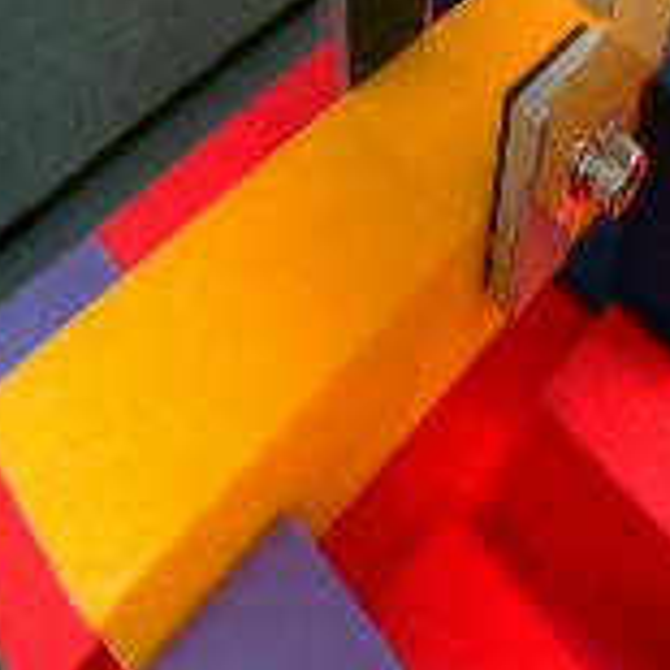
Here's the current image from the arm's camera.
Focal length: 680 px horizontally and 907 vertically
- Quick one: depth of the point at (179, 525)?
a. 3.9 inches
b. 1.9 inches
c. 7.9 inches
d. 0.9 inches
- a
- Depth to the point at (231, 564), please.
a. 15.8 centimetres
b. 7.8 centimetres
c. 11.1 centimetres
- c
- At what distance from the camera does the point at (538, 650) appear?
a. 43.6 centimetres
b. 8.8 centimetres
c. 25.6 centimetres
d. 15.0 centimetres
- d
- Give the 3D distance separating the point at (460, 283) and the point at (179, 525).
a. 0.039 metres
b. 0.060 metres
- b
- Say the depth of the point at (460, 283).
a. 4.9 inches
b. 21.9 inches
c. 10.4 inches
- a
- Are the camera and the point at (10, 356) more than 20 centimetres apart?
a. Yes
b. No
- b
